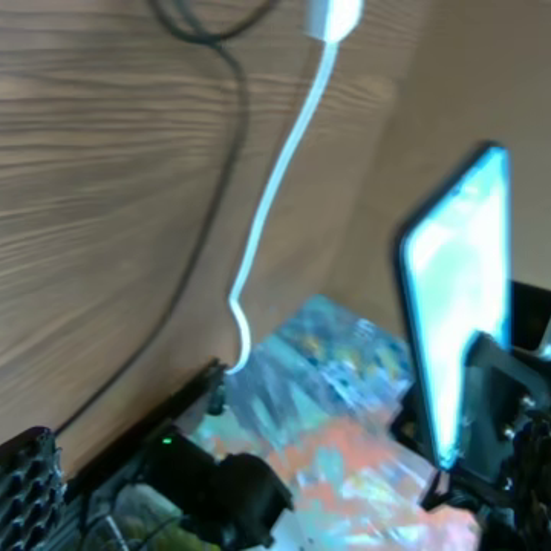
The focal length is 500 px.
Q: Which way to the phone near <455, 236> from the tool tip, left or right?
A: right
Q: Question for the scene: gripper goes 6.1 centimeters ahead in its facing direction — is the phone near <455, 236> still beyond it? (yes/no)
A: yes
